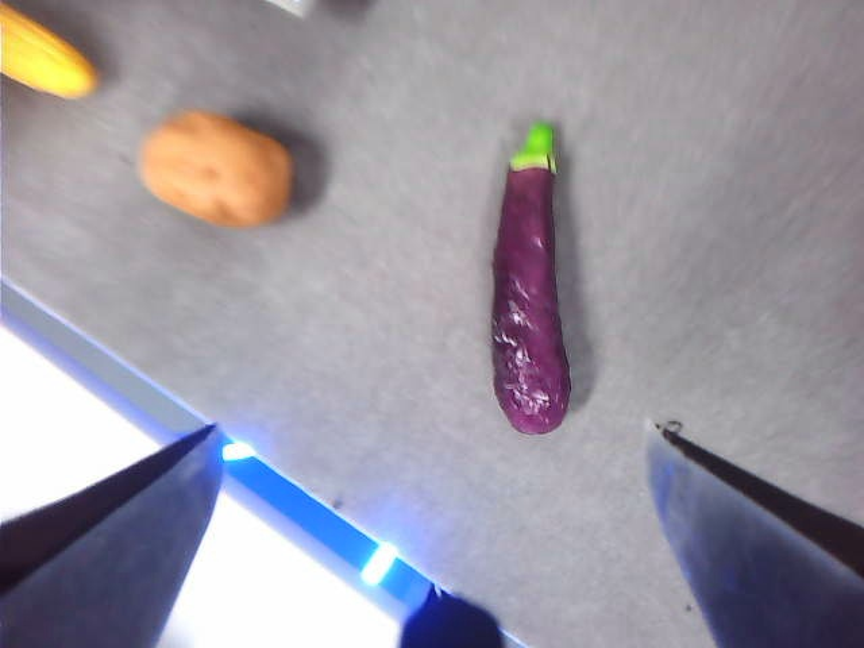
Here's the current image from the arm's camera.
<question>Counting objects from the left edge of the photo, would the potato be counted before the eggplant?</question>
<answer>yes</answer>
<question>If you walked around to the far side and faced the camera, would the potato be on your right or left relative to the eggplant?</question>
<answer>right</answer>
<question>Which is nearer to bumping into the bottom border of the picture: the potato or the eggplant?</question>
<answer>the eggplant</answer>
